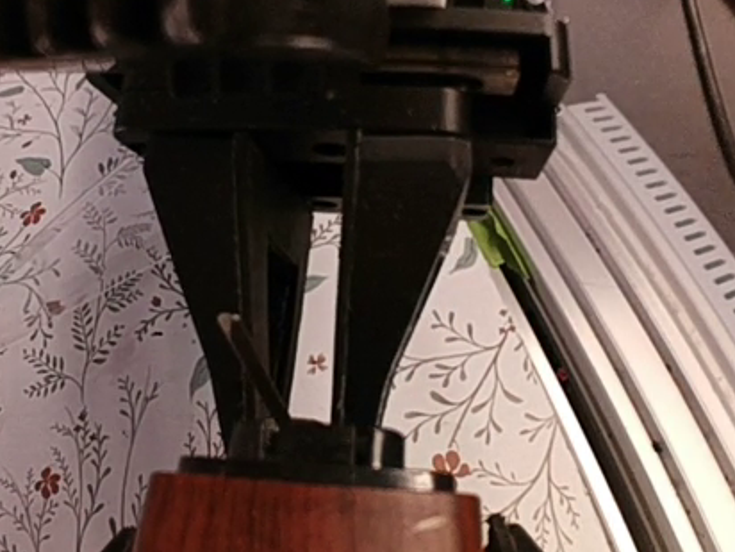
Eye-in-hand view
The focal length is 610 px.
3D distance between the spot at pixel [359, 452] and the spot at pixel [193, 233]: 2.5 inches
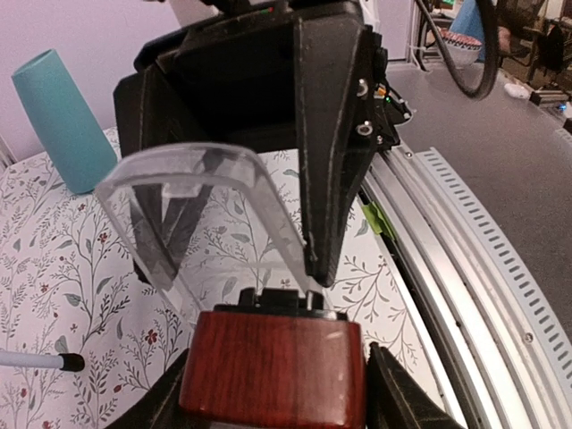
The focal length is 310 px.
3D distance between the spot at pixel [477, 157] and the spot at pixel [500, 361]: 11.5 inches
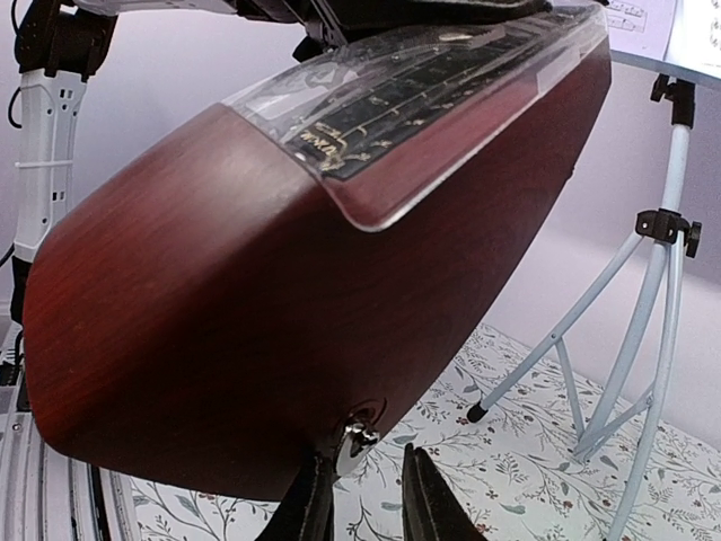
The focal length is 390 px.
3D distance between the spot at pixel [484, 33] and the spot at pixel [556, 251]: 26.9 inches
